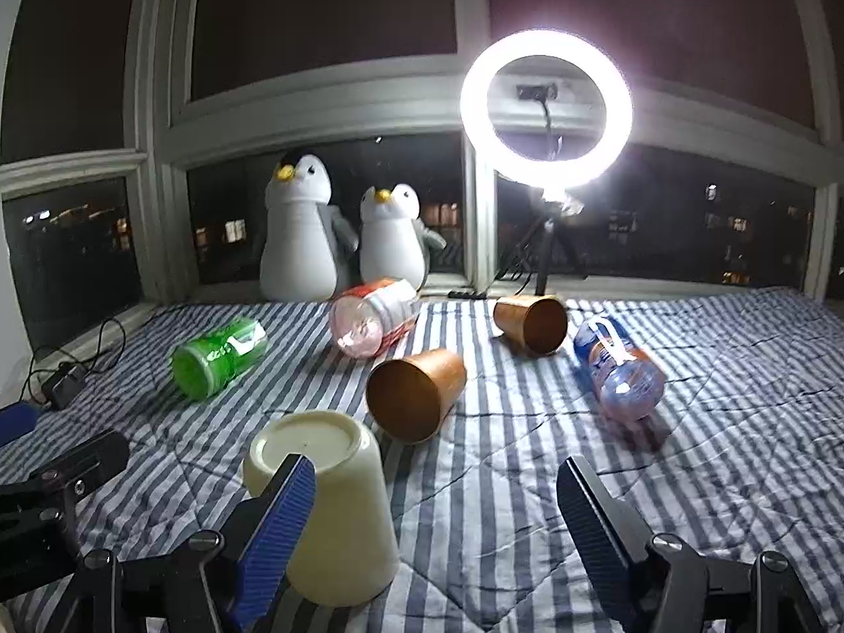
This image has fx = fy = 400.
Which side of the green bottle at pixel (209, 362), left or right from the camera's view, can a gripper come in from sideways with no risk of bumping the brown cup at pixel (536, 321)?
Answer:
Left
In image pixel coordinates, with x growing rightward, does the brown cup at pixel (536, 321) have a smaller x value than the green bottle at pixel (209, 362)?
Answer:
No
